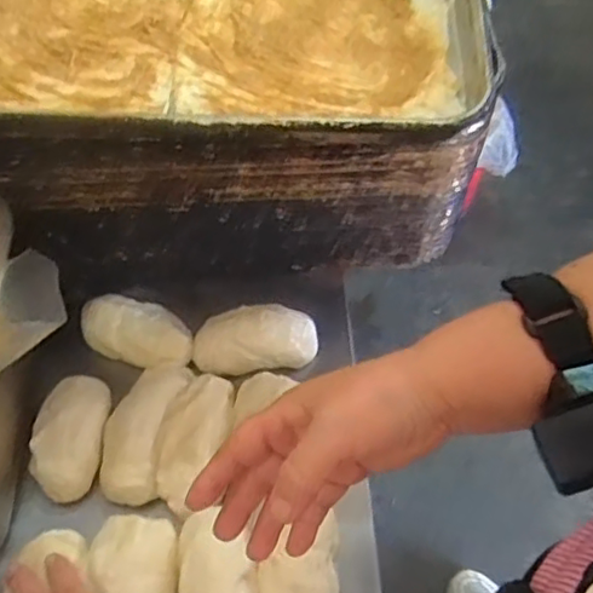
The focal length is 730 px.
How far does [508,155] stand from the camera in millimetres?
1617

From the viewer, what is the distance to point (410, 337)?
1.681m

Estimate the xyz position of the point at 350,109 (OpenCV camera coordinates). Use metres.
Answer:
(0.034, -0.120, 0.482)

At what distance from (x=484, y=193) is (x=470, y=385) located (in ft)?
4.702

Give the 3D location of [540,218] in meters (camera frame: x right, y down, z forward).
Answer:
(0.572, -0.181, 1.764)

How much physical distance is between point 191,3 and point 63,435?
0.338m

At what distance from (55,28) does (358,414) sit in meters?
0.377

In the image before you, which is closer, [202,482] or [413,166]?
[202,482]

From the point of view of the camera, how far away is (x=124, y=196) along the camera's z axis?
0.548 meters

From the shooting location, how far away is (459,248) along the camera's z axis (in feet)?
5.469

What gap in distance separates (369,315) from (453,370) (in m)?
1.310

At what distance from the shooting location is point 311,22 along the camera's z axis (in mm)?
535

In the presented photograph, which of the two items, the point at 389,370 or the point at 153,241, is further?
the point at 153,241

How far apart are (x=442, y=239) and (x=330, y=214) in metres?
0.109

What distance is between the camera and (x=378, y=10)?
1.795 feet

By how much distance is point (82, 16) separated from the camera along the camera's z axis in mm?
539

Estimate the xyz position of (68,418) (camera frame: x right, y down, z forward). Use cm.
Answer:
(-17.5, 9.3, 54.3)

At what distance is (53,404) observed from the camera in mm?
556

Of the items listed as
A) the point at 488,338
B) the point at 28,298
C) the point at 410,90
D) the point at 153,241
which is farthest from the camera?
the point at 153,241

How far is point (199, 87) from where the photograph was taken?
0.490 metres

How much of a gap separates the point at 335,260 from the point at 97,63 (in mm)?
246

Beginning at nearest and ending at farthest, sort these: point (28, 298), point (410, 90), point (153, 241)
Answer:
point (28, 298) < point (410, 90) < point (153, 241)

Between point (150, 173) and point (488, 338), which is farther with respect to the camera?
point (150, 173)
